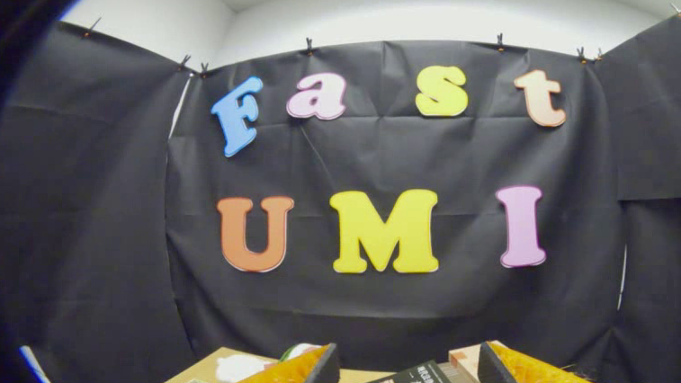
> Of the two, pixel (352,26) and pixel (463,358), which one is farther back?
pixel (352,26)
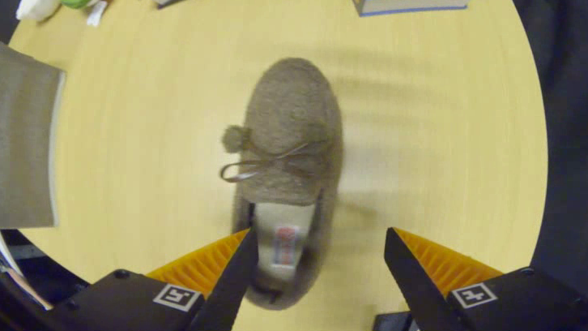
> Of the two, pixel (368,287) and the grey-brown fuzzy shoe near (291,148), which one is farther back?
pixel (368,287)
